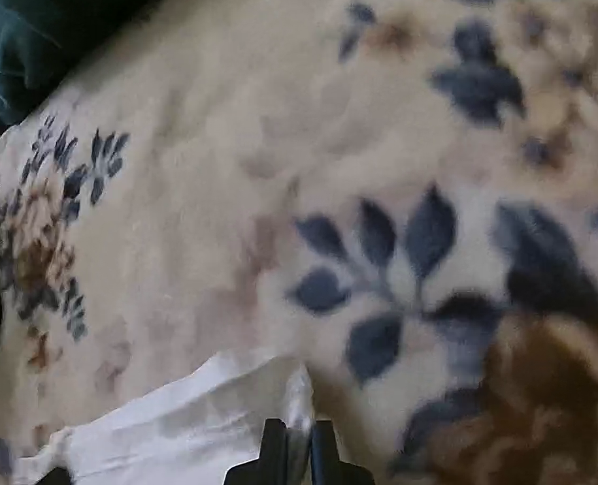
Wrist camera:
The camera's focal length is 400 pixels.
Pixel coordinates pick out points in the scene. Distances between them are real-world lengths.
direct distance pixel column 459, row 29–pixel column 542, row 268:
0.11 m
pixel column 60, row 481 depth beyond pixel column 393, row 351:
0.06 m
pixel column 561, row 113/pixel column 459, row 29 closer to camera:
Pixel column 561, row 113
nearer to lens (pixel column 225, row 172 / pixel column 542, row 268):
Pixel column 542, row 268
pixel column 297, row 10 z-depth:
0.20 m
